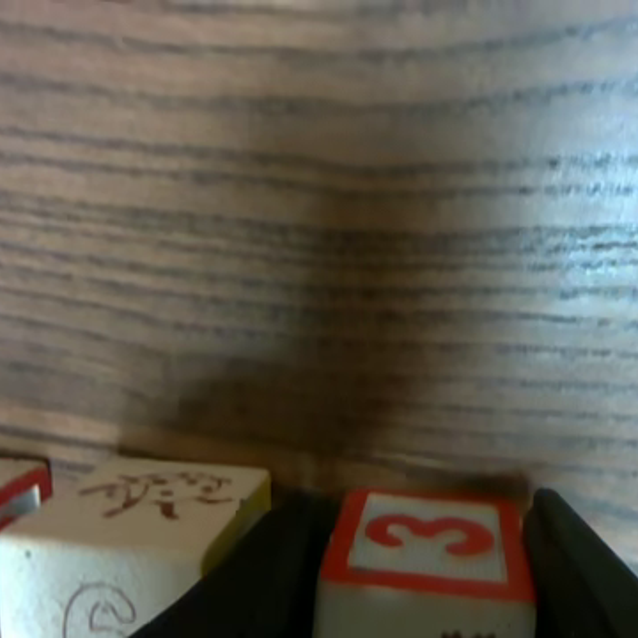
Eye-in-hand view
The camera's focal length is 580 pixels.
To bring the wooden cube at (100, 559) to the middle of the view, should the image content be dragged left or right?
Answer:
right
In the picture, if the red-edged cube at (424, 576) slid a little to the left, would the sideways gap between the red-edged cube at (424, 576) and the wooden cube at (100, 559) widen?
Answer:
no
